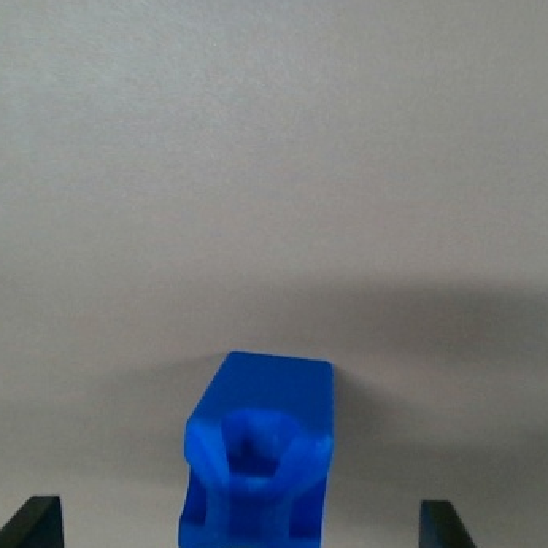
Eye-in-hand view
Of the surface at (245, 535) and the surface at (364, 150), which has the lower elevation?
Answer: the surface at (364, 150)
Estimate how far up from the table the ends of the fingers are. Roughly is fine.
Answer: around 11cm
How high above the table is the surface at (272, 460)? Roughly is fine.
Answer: around 8cm
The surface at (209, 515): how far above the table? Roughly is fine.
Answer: around 9cm
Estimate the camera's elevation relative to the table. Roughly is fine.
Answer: around 25cm
